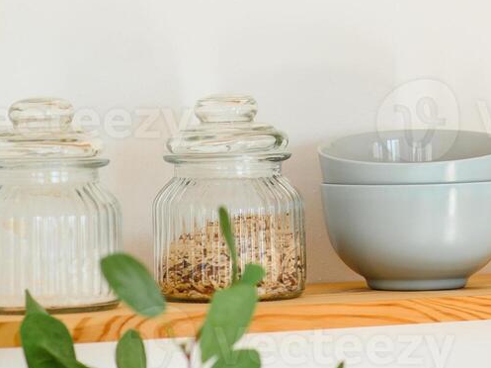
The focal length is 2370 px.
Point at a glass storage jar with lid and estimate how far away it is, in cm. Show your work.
Location: (41, 216)
Endpoints: (39, 302), (46, 97)
Span in pixels = sqrt((46 - 39)**2 + (302 - 97)**2) = 205 px
True span ~ 15.2 cm
Distance from the camera = focal length * true span / span in pixels = 2370 * 15.2 / 205 = 175.7 cm
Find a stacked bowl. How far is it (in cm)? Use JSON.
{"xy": [417, 205], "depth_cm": 182.1}
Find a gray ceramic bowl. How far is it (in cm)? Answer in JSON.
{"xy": [415, 157], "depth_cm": 191.2}
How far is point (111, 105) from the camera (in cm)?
189.9
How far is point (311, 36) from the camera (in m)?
1.96
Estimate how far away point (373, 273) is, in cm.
184.0
